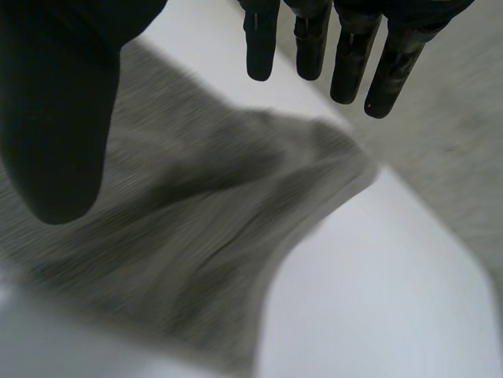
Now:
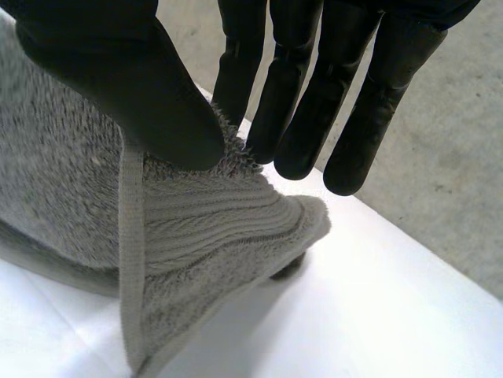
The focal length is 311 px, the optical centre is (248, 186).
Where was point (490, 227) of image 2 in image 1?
[487, 194]
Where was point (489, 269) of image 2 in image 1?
[473, 232]
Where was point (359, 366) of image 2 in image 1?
[348, 287]
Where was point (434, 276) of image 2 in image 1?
[423, 229]
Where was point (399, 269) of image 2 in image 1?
[395, 217]
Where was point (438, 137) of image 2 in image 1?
[465, 98]
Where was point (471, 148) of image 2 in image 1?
[494, 115]
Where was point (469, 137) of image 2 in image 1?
[496, 103]
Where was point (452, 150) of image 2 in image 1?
[474, 114]
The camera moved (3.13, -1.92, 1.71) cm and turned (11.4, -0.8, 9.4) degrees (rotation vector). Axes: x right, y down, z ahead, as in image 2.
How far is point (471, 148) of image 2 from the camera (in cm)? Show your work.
Match in image 1: (494, 115)
Lens distortion: small
Corrected for the turn = (494, 115) rotated by (-11.4, 0.8, -9.4) degrees = (482, 139)
Shift in x = 482 - 471 = 11 px
Pixels from centre = 482 - 248 = 234 px
Depth = (focal length · move right - pixels from centre · move ahead) / shift = (311 · 3.13 - 234 · 1.71) / 11 = (973.43 - 400.14) / 11 = 573.29 / 11 = 52.1 cm
